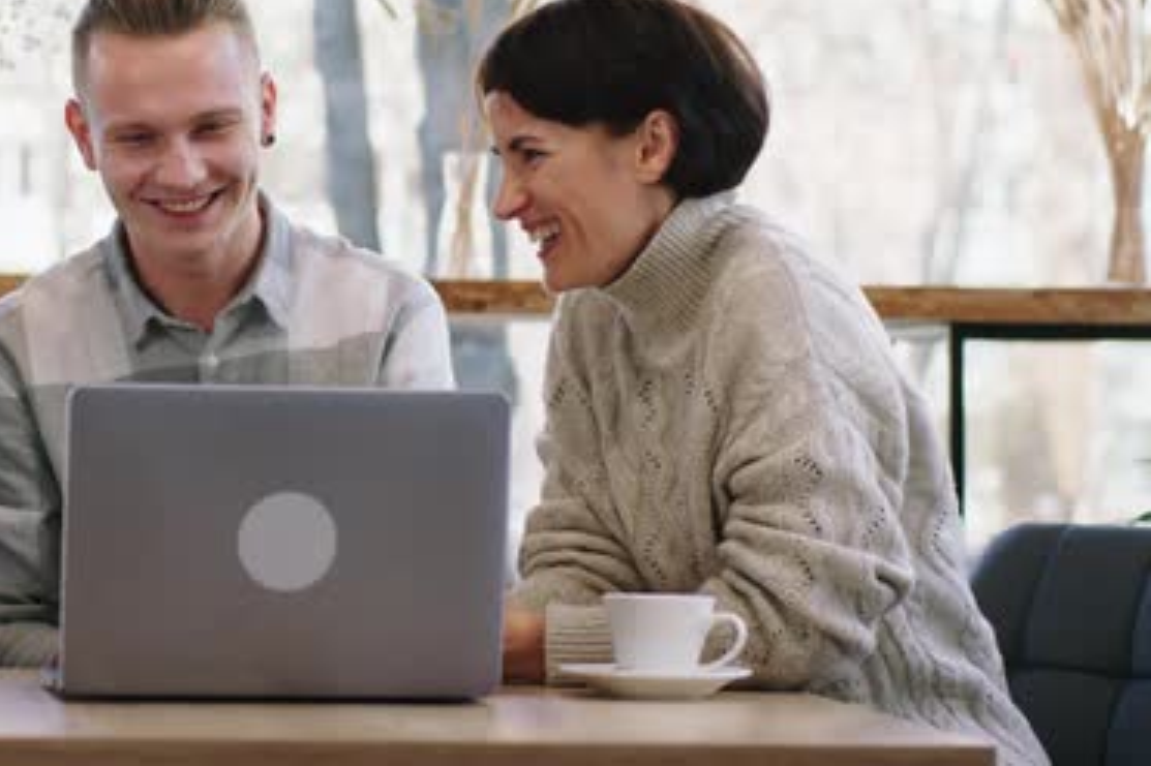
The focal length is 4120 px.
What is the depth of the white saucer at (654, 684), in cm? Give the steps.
Edges: (559, 674), (747, 678)
Real size ≈ 14.4 cm
Apparent size = sqrt((747 - 559)^2 + (678 - 674)^2) = 188 px
Distance = focal length * real size / apparent size = 4120 * 14.4 / 188 = 315.6 cm
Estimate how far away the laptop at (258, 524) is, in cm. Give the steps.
Edges: (63, 541), (508, 541)
Real size ≈ 32.8 cm
Apparent size = 508 - 63 = 445 px
Distance = focal length * real size / apparent size = 4120 * 32.8 / 445 = 303.7 cm
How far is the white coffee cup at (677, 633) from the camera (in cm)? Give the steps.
Edges: (611, 632), (748, 635)
Real size ≈ 10.7 cm
Apparent size = sqrt((748 - 611)^2 + (635 - 632)^2) = 137 px
Distance = focal length * real size / apparent size = 4120 * 10.7 / 137 = 321.8 cm
